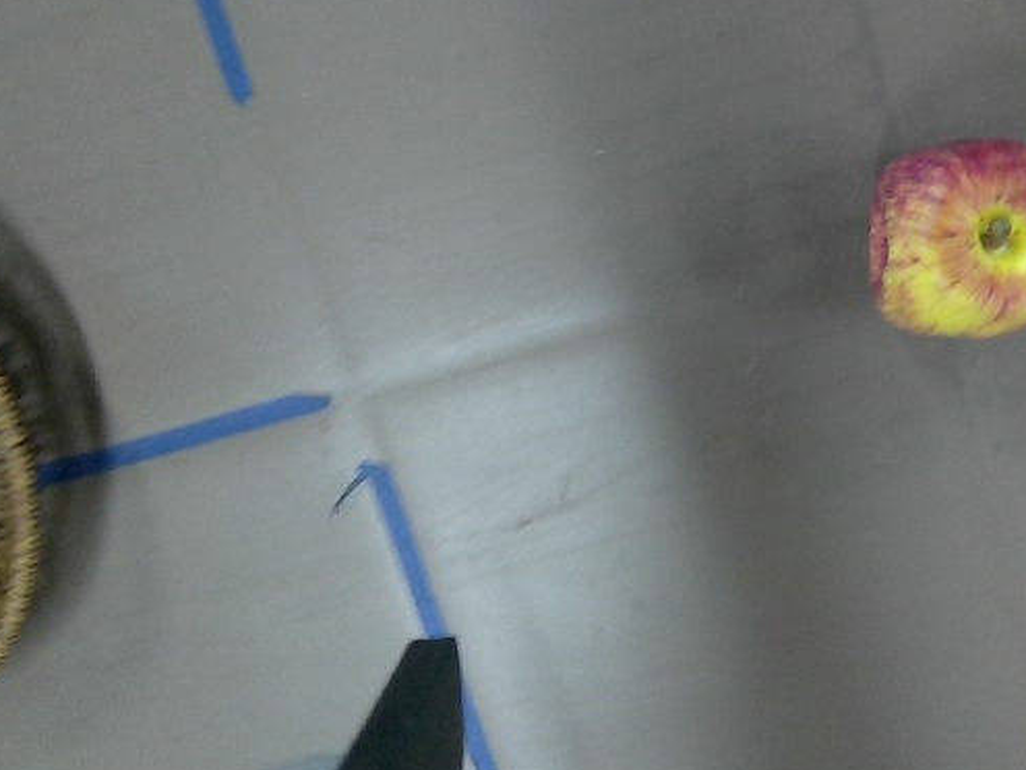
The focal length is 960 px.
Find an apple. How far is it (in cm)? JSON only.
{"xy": [977, 232], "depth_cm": 31.1}
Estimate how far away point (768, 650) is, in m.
0.40
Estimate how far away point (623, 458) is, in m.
0.39
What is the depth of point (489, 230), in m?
0.38
